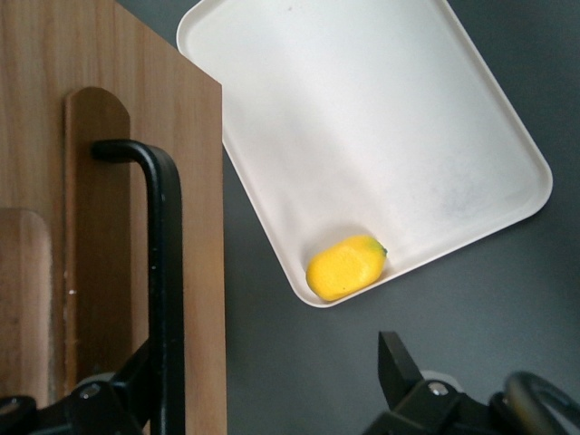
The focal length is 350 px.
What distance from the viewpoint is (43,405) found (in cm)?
11.9

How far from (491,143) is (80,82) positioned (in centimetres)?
33.4

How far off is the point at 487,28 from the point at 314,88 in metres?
0.174

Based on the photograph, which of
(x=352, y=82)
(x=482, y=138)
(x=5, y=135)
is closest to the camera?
(x=5, y=135)

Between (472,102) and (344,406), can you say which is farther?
(344,406)

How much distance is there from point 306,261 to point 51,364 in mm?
282

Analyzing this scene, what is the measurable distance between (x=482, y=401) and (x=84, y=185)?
38.4 centimetres

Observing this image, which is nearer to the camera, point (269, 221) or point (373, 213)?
point (373, 213)

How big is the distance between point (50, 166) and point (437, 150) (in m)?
0.321

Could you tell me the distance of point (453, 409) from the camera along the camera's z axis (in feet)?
0.289

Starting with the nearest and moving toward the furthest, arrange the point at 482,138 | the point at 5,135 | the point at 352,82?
the point at 5,135 → the point at 482,138 → the point at 352,82

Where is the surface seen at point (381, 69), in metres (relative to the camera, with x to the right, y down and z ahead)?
(0.090, -0.153, 0.359)

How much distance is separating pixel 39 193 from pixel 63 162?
0.051ft

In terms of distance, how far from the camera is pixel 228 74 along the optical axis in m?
0.412

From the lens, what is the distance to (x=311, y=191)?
15.08 inches

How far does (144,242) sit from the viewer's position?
0.161 meters

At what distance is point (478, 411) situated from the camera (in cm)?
9.4

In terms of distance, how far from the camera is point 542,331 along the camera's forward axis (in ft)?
1.050

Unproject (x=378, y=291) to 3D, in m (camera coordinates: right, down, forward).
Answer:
(0.088, 0.077, 0.365)

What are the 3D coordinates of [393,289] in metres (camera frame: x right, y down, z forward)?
(0.103, 0.074, 0.361)

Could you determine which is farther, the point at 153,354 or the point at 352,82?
the point at 352,82

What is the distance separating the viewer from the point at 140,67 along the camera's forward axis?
17.3 centimetres

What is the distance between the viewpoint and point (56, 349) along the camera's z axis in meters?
0.122
